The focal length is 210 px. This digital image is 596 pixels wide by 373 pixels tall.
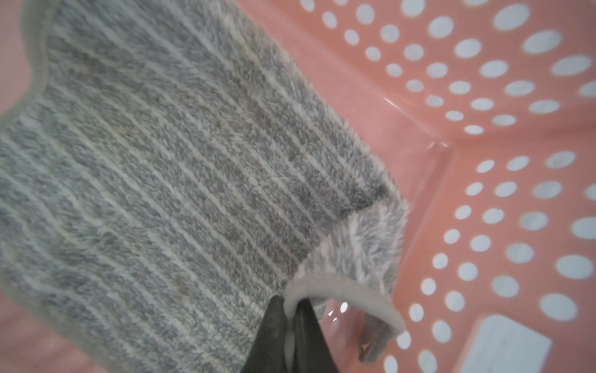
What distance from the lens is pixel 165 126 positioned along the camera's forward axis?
0.11m

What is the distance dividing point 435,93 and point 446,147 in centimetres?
4.2

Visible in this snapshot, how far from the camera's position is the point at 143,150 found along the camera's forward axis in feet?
0.35

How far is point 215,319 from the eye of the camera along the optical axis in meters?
0.12

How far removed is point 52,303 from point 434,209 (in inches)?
8.52

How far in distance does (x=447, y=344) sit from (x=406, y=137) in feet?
0.35

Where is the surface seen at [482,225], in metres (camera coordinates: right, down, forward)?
(0.100, 0.019, 0.109)

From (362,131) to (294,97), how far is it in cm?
5.2

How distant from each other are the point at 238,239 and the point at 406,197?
0.11 metres

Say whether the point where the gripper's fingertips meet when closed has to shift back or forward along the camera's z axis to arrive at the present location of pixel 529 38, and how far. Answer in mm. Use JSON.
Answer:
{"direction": "back", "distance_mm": 18}

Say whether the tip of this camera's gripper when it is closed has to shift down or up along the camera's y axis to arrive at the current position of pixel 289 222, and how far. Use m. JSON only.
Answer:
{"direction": "up", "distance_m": 0.031}

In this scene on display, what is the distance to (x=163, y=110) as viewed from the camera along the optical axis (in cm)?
10.6

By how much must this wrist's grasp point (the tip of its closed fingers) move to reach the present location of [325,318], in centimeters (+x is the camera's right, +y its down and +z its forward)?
(2.0, 2.6, 3.4)

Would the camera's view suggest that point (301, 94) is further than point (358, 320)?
No

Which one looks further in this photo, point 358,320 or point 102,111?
point 358,320

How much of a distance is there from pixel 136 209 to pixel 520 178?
0.641 ft

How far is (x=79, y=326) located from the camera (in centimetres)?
10.5

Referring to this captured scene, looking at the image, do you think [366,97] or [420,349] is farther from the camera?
[366,97]

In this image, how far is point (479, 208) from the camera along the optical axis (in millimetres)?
114

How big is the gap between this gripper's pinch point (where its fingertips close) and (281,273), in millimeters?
27

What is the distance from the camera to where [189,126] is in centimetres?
10.8

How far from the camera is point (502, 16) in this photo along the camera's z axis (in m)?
0.08

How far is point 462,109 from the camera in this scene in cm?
11.6

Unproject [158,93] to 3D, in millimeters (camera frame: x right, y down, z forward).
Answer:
(-67, -43, 105)

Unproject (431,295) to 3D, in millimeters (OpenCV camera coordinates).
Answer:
(76, 55, 113)
